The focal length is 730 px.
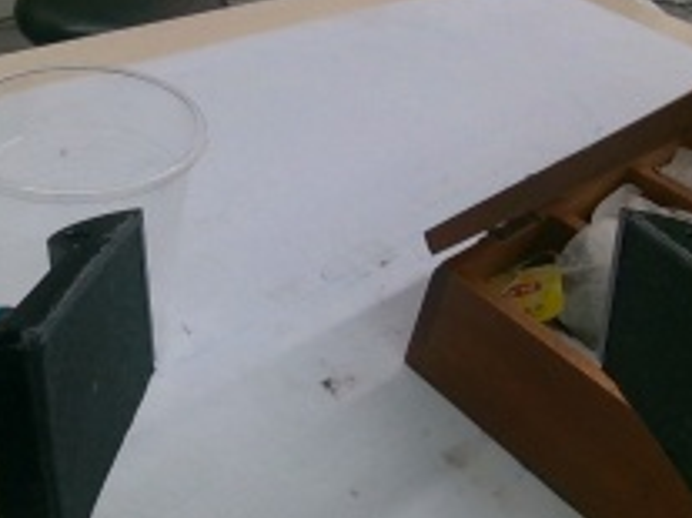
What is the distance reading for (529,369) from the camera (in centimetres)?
23.5

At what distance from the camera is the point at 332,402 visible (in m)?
0.260

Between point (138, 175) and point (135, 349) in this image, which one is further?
point (138, 175)

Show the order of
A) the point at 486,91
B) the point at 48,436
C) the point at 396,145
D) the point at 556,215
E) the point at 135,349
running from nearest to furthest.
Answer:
the point at 48,436 < the point at 135,349 < the point at 556,215 < the point at 396,145 < the point at 486,91

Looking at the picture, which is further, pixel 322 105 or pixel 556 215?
pixel 322 105

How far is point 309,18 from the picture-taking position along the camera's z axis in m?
0.517

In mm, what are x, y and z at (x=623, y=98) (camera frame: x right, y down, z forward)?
(189, -110, 501)

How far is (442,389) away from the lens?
0.268 meters

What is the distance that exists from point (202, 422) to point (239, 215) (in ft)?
0.379

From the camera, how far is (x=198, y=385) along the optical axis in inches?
10.00

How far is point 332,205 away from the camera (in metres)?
0.349

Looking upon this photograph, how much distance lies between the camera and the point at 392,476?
0.790 ft

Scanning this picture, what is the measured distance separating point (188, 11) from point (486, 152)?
765mm

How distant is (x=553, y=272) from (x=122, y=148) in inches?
6.07

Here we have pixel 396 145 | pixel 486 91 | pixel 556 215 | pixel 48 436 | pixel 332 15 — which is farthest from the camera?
pixel 332 15

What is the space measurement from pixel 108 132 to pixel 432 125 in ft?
0.772

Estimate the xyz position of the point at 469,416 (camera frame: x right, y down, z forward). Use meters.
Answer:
(0.044, 0.056, 0.264)

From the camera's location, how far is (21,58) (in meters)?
0.419

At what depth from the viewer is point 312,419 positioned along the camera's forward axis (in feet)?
0.827

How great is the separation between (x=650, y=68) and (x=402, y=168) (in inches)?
10.72

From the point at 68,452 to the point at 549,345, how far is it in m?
0.176

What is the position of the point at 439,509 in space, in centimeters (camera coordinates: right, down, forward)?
(3.0, 8.0, 23.4)

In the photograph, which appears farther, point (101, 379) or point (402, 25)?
point (402, 25)
